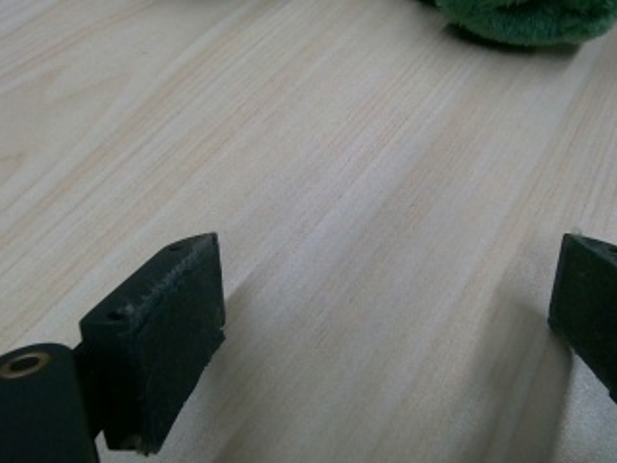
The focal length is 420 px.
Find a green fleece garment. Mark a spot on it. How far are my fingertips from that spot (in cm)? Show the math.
Where the fingertips would meet: pixel (386, 259), depth ≈ 11.4 cm
Green fleece garment: pixel (529, 24), depth ≈ 13.6 cm
Forward = object depth - fingertip depth = 13.6 - 11.4 = 2.2 cm
Right of the fingertips ≈ 4.9 cm
Down from the fingertips ≈ -7.6 cm
Straight-line distance = √(forward² + right² + down²) = √(2.2² + 4.9² + (-7.6)²) = 9.3 cm
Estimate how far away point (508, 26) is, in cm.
13.8
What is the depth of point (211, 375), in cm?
9.8
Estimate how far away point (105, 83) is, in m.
0.141
